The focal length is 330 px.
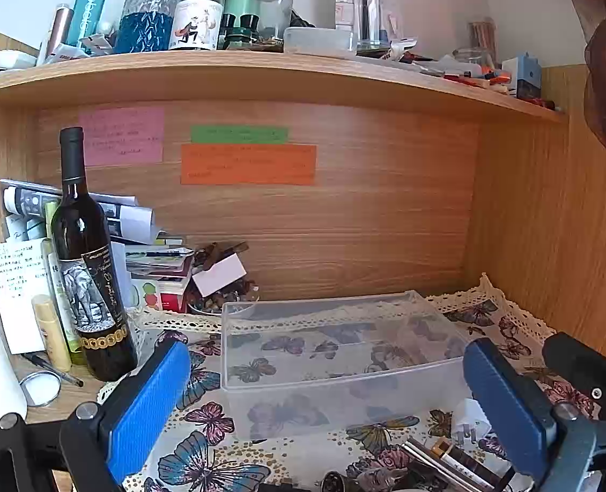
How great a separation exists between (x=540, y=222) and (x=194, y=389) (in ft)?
1.743

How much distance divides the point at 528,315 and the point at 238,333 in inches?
17.53

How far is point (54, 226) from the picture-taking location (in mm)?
276

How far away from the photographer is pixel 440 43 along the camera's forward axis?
49.1 centimetres

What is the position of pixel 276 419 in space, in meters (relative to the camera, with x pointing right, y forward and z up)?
(-0.026, 0.273, -0.160)

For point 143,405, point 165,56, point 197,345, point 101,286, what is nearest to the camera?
point 143,405

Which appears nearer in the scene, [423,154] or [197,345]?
[197,345]

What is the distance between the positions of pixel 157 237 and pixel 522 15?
749 millimetres

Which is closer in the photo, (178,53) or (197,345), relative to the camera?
(178,53)

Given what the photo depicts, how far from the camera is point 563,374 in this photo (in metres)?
0.102

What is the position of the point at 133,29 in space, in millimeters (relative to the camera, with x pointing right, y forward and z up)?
(-172, 242, 212)

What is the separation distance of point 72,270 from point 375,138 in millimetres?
471

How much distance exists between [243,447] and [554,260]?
1.562ft

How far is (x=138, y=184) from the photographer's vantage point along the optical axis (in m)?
0.457

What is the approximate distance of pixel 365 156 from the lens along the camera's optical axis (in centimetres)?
51.8

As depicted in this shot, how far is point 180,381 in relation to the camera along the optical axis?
101 mm

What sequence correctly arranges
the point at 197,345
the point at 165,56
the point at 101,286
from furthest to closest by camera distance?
the point at 197,345 > the point at 101,286 > the point at 165,56

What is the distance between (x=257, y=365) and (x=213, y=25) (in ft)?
1.262

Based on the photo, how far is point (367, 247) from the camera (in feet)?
1.861

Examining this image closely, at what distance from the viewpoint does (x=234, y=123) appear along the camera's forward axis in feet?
1.512

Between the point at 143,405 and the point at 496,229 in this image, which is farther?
the point at 496,229

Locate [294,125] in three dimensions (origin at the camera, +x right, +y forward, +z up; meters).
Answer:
(-0.015, 0.480, 0.183)

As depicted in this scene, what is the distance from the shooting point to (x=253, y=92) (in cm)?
39.0
